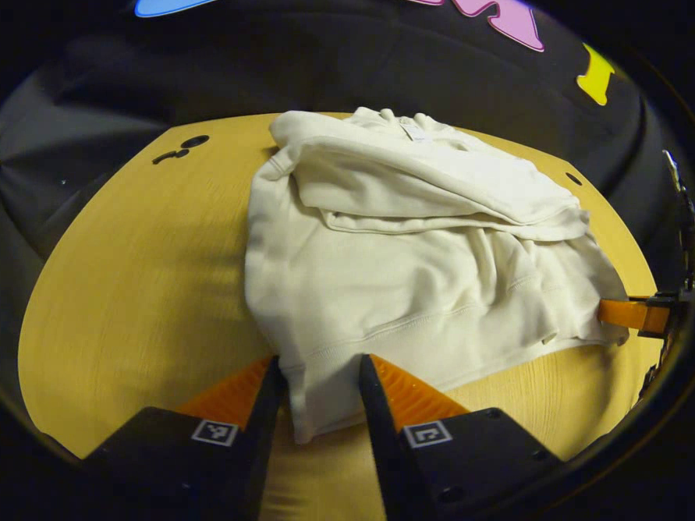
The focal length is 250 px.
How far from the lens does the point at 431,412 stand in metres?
0.077

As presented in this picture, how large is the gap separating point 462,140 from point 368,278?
382mm

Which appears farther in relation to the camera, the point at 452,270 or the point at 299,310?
the point at 452,270

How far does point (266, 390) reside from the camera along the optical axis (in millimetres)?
94

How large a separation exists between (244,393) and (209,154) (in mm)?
370

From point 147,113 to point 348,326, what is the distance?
601 millimetres

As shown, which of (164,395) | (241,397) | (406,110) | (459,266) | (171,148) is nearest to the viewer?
(241,397)

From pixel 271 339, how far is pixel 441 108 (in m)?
0.515

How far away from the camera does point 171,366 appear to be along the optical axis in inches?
5.11

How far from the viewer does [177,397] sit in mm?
116

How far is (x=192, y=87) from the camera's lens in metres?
0.293

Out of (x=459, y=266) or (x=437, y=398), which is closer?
(x=437, y=398)

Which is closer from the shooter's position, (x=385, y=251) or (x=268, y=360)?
(x=268, y=360)

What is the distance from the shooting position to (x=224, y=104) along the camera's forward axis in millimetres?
363

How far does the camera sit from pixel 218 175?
0.883ft

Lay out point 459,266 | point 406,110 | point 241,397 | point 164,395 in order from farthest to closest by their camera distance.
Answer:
point 406,110 > point 459,266 > point 164,395 > point 241,397

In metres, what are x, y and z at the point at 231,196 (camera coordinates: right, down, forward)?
(-0.125, -0.079, 0.242)

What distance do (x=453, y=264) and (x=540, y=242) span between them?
0.384 ft

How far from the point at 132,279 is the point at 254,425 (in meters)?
0.200

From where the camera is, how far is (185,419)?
0.179ft

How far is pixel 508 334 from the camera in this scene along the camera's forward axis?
0.143 metres

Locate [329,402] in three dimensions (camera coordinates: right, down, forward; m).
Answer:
(-0.008, 0.091, 0.120)

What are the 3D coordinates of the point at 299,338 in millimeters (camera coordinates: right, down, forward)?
(-28, 53, 140)
